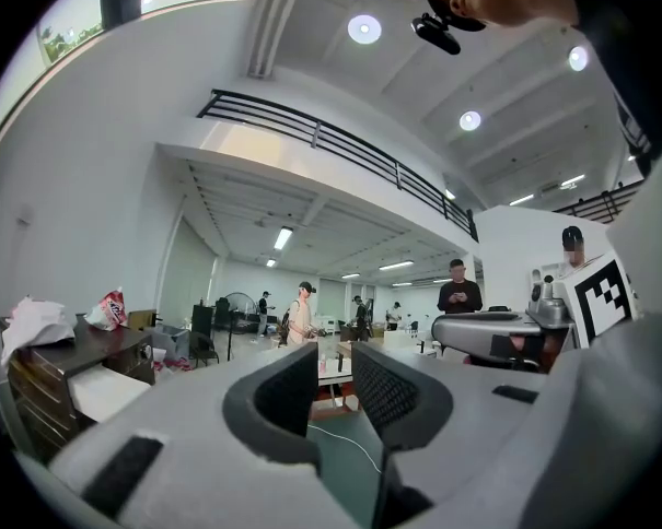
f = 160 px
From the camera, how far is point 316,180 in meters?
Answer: 1.61
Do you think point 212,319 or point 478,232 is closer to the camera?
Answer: point 212,319
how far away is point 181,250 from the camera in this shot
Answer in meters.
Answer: 2.51
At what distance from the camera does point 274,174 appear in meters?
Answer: 1.54
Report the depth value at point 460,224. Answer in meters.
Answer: 3.43
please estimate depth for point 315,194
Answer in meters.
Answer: 2.18
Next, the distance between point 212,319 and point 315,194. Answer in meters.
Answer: 2.99
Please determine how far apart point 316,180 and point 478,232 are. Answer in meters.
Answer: 4.70
